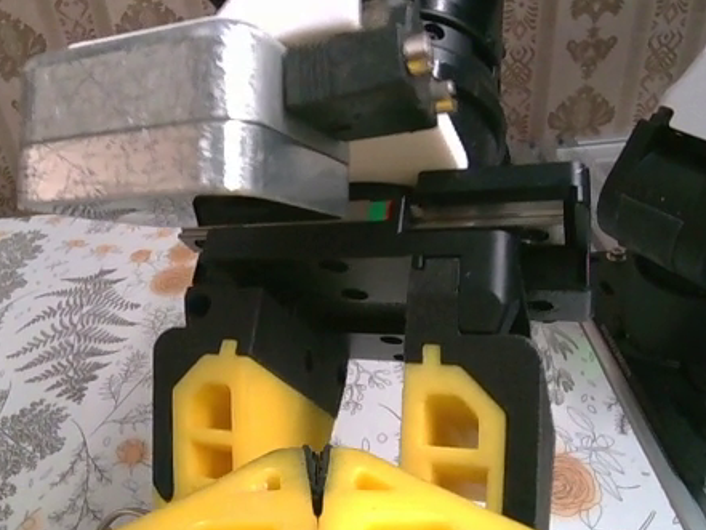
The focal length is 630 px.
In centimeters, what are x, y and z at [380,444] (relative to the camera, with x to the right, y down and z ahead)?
(1.6, 10.6, 37.3)

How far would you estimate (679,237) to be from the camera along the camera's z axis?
0.325 m

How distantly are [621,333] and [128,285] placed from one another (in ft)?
1.241

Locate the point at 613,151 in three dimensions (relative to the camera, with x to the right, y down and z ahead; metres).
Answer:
(0.260, -0.114, 0.641)

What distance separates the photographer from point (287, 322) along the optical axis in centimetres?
14.6

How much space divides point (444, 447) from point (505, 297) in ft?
0.105

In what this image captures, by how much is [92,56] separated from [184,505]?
59 millimetres

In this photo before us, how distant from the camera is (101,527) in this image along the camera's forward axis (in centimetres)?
33.6

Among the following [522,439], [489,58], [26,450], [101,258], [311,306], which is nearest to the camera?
[522,439]

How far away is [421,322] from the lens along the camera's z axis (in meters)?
0.122

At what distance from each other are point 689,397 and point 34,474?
0.393 meters

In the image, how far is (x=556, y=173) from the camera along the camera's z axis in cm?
12.7

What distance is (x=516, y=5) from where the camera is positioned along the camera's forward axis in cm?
58.7

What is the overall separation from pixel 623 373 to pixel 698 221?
0.126m

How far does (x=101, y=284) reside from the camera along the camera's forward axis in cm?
52.1

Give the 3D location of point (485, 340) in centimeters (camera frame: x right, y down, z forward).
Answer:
(2.4, 1.4, 11.7)

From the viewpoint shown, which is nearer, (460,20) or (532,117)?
(460,20)

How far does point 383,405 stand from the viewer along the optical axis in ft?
1.300

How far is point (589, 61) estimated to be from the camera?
622mm

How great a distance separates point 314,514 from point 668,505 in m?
0.324

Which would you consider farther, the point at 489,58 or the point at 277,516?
the point at 489,58

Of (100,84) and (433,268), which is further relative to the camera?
(433,268)

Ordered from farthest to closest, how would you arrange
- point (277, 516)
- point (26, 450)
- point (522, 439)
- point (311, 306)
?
point (26, 450)
point (311, 306)
point (522, 439)
point (277, 516)
